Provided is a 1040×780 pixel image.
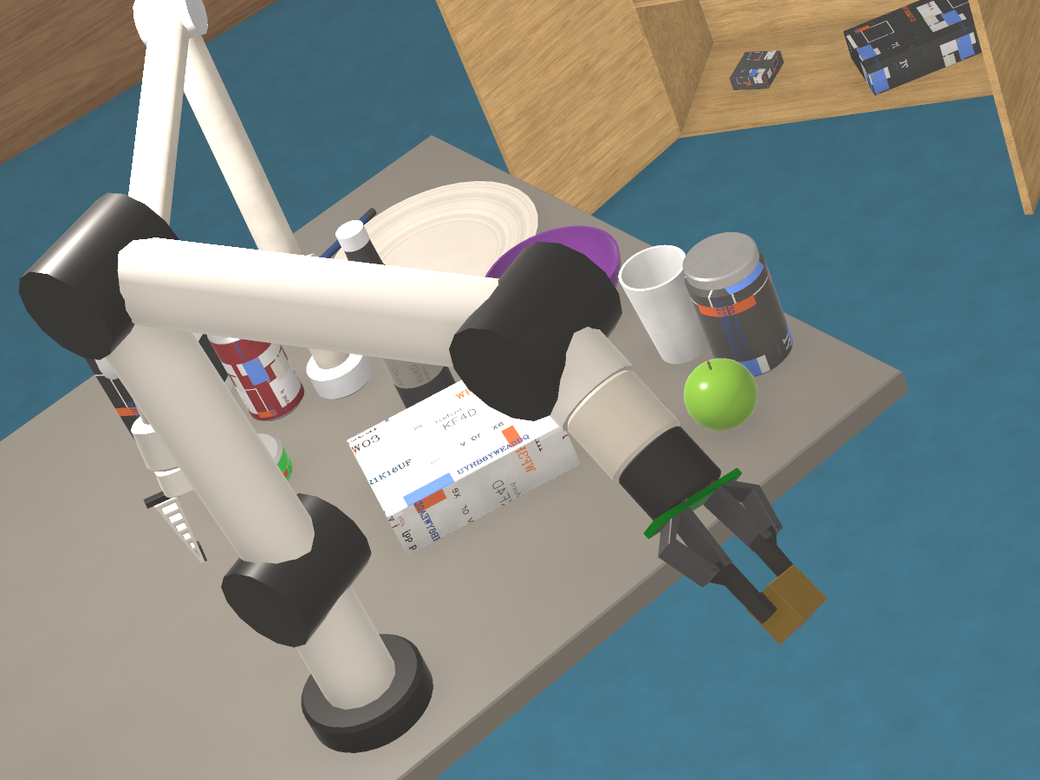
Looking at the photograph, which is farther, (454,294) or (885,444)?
(885,444)

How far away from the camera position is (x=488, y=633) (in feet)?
6.916

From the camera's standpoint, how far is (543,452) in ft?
7.296

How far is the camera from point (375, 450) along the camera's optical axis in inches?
90.05

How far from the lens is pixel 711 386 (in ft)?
7.116

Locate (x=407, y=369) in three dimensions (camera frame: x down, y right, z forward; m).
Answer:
(-0.021, -0.117, 2.358)

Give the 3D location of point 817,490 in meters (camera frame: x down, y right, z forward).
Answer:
(0.146, 0.430, 3.257)

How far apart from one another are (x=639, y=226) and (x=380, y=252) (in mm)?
1321

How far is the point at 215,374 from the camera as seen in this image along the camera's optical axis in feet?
6.108

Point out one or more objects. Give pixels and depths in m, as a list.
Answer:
- box [456,463]: 2.225 m
- jar [737,302]: 2.192 m

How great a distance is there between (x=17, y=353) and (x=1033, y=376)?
6.567ft

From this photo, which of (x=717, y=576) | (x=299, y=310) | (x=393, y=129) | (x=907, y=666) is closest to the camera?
(x=717, y=576)

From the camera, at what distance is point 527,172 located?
3.867 m

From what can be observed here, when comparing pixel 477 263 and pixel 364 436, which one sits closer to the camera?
pixel 364 436

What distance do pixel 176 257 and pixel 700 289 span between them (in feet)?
2.069

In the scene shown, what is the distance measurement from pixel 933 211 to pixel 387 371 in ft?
5.054

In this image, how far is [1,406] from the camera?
165.37 inches

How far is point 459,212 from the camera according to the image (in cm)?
266.3
